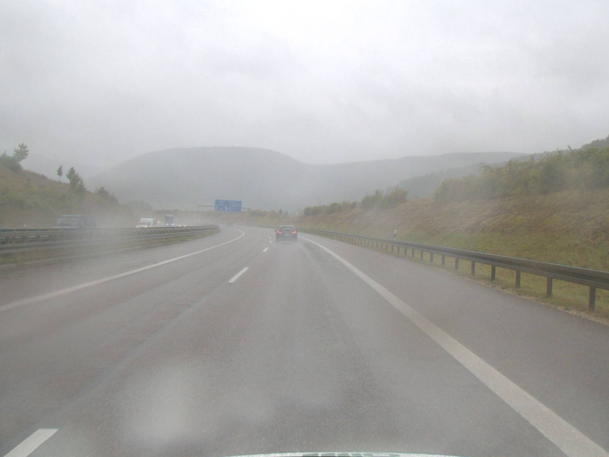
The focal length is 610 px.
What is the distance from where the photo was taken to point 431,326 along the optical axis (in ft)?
31.0

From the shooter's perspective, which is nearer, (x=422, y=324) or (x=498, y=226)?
(x=422, y=324)

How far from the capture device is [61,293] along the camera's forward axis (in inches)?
552

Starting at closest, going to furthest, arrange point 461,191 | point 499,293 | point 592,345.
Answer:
point 592,345 < point 499,293 < point 461,191

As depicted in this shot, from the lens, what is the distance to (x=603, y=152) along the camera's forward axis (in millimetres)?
27379

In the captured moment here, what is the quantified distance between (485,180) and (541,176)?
354 inches

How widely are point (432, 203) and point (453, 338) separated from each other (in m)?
53.9

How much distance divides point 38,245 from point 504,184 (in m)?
29.5

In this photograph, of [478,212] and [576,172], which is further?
[478,212]

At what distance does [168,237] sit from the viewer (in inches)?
2072

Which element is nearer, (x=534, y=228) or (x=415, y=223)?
(x=534, y=228)

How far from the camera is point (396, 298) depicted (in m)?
13.0

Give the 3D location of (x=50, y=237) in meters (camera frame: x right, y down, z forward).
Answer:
(-12.58, 0.41, 30.80)

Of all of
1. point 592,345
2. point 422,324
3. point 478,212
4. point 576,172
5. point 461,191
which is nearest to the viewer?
point 592,345

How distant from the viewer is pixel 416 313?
10.7 meters

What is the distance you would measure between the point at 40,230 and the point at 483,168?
32561 millimetres

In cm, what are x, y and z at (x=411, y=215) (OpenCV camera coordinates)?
(1084, -128, 6194)

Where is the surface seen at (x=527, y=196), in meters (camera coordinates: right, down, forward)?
(13.21, -1.81, 36.07)

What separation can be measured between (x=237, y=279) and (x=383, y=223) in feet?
178

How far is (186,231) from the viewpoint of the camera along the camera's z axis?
64.3m

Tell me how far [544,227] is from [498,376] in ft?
72.0

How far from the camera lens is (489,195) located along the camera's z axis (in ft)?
144

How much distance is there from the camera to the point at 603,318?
10459 mm
